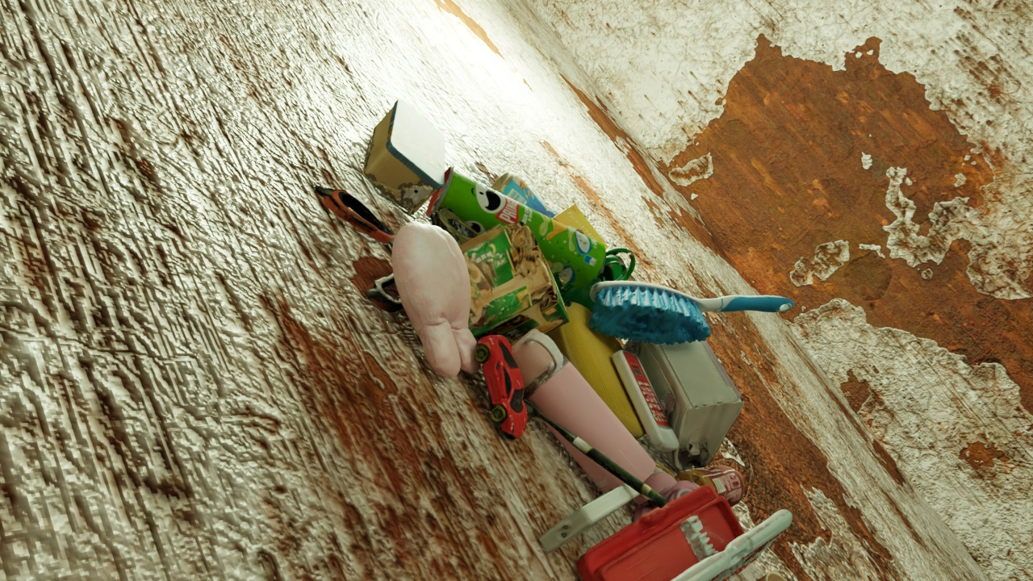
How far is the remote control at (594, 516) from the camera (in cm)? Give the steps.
Opposite edges: (542, 546), (630, 487)
Actual size parallel to the image plane ≈ 10.1 cm
Apparent size = √((630 - 542)² + (546 - 487)²) = 106 px
Focal length ≈ 740 px
Depth = focal length × actual size / apparent size = 740 × 10.1 / 106 = 70.5 cm
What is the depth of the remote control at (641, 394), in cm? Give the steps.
Opposite edges: (620, 350), (668, 451)
Actual size parallel to the image plane ≈ 14.1 cm
Apparent size = √((668 - 620)² + (451 - 350)²) = 112 px
Depth = focal length × actual size / apparent size = 740 × 14.1 / 112 = 93.2 cm
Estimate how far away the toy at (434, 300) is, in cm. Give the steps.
Opposite edges: (421, 223), (451, 377)
Actual size parallel to the image plane ≈ 15.7 cm
Apparent size = √((451 - 421)² + (377 - 223)²) = 157 px
Depth = focal length × actual size / apparent size = 740 × 15.7 / 157 = 74.0 cm
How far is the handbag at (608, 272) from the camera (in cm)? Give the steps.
Opposite edges: (566, 304), (633, 252)
Actual size parallel to the image plane ≈ 12.4 cm
Apparent size = √((633 - 566)² + (304 - 252)²) = 85 px
Depth = focal length × actual size / apparent size = 740 × 12.4 / 85 = 108.0 cm
